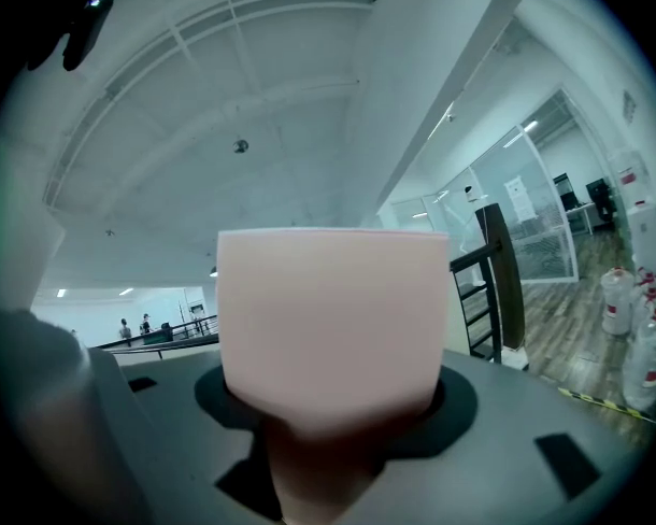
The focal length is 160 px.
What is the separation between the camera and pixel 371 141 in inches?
75.35

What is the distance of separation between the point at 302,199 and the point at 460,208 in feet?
13.345

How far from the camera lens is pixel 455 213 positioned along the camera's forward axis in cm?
297.1

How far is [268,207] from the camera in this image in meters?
4.411

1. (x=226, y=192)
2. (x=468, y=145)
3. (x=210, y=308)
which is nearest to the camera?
(x=468, y=145)

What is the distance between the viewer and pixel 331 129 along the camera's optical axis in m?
2.418

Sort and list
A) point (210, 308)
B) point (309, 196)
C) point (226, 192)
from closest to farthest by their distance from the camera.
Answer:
point (226, 192) < point (309, 196) < point (210, 308)

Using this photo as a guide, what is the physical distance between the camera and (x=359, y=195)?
324.3cm

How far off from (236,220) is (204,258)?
7.306 ft

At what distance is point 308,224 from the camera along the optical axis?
6.284 meters

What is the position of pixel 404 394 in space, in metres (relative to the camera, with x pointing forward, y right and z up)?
(0.060, 0.036, -0.063)

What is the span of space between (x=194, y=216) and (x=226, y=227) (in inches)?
47.89

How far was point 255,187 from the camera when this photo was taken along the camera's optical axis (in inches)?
134.16

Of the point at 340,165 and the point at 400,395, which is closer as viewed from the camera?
the point at 400,395

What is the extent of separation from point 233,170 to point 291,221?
123.57 inches

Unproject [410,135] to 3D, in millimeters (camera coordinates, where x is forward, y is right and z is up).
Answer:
(1186, 766, 1207)

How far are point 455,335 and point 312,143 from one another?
3.420 metres

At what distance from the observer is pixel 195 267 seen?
5006 mm

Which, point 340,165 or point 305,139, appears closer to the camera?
point 305,139

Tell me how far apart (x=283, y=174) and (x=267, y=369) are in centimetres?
392.1

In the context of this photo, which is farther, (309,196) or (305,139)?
(309,196)

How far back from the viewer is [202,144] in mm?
1826

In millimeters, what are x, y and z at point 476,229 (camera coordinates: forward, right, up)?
(2514, 2989, 656)
